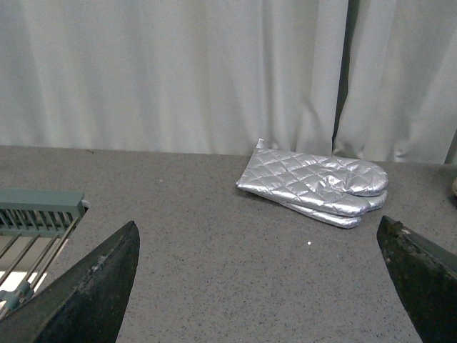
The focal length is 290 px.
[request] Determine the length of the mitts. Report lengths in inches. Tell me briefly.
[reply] Measured along its longest side, the mitts is about 10.0 in.
